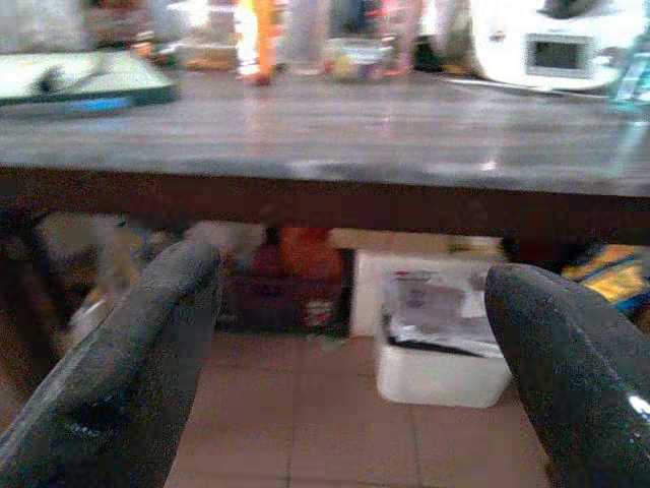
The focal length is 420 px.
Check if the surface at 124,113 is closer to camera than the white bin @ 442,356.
yes
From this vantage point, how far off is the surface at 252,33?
0.651m
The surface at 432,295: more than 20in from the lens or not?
yes
